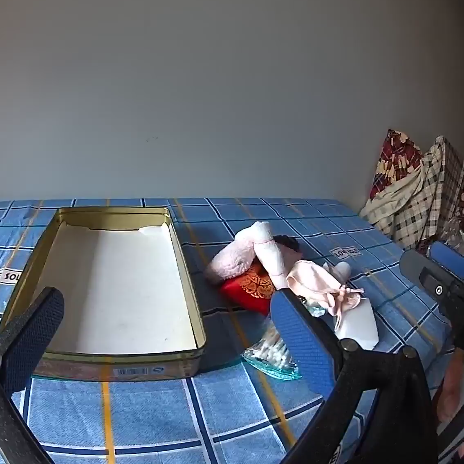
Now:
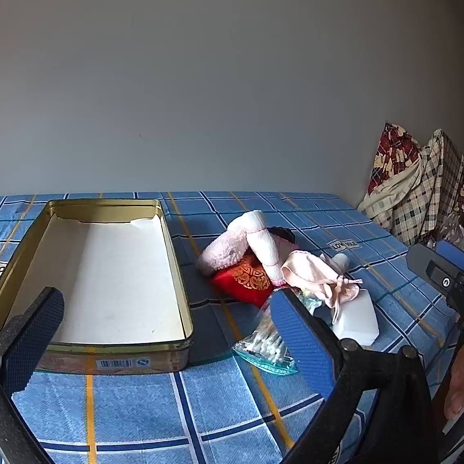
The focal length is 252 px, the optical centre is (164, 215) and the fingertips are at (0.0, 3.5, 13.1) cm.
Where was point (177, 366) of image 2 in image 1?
[189, 373]
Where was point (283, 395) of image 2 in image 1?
[287, 398]
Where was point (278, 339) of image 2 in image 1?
[284, 346]
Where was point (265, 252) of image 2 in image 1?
[271, 263]
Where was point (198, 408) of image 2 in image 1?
[209, 412]
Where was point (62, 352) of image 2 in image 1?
[81, 362]
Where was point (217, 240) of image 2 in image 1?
[225, 249]
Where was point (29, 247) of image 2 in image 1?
[40, 255]
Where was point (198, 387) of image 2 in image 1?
[209, 392]
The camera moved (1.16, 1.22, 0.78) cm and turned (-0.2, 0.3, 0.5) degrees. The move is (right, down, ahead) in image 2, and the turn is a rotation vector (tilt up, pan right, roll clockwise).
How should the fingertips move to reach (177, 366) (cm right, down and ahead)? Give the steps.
In image 1: (189, 373)
Lens distortion: too large to triangulate
Depth: about 18.4 cm
Right of the camera: about 1.1 cm
Down from the camera: about 12.7 cm
From the fingertips = (right, down, depth) - fingertips = (1.1, 12.7, 18.4) - (0.0, 3.5, 13.1) = (1.1, 9.2, 5.3) cm
Is that point where the fingertips would close? no
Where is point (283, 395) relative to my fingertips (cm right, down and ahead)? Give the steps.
In image 1: (287, 398)
Lens distortion: too large to triangulate
Depth: about 16.0 cm
Right of the camera: about 10.4 cm
Down from the camera: about 15.7 cm
From the fingertips = (right, down, depth) - fingertips = (10.4, 15.7, 16.0) - (0.0, 3.5, 13.1) = (10.4, 12.2, 2.9) cm
Is that point where the fingertips would close? no
